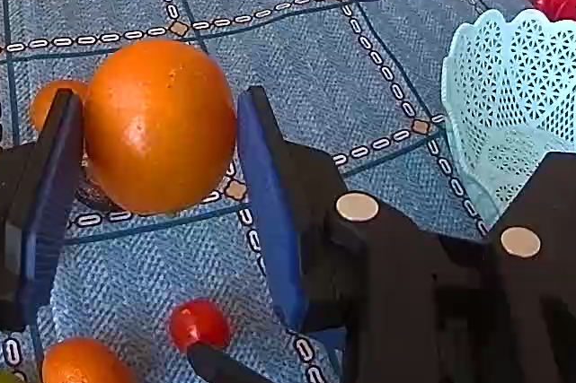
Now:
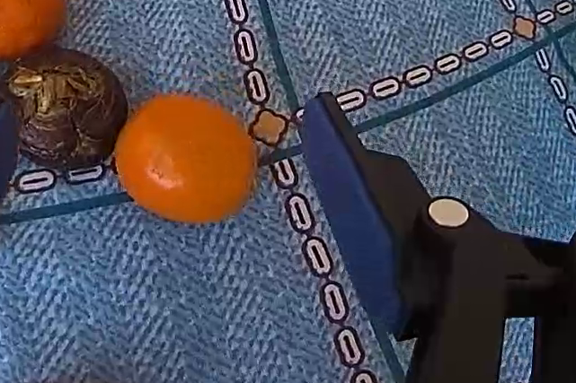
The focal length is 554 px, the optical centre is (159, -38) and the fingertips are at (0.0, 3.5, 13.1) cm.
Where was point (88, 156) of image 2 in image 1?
[121, 205]
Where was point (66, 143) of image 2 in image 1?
[107, 195]
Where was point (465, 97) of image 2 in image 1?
[371, 173]
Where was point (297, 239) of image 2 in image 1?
[254, 255]
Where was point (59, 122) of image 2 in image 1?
[102, 182]
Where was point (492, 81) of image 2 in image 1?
[392, 162]
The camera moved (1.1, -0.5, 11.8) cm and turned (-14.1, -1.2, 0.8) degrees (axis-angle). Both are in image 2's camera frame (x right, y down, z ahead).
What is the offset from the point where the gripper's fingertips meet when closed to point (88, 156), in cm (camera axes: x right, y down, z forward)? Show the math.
Same point in image 1: (121, 205)
Lens distortion: too large to triangulate
Depth ≈ 15.9 cm
Right of the camera ≈ -2.2 cm
Down from the camera ≈ 5.9 cm
From the fingertips = (right, down, depth) - fingertips = (-2.2, 5.9, 15.9) - (0.0, 3.5, 13.1) = (-2.2, 2.4, 2.8) cm
Between the fingers? no
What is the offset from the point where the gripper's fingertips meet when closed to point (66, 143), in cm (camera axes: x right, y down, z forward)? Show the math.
Same point in image 1: (107, 195)
Lens distortion: too large to triangulate
Depth ≈ 15.7 cm
Right of the camera ≈ -2.8 cm
Down from the camera ≈ 5.4 cm
From the fingertips = (right, down, depth) - fingertips = (-2.8, 5.4, 15.7) - (0.0, 3.5, 13.1) = (-2.8, 1.9, 2.6) cm
Between the fingers? no
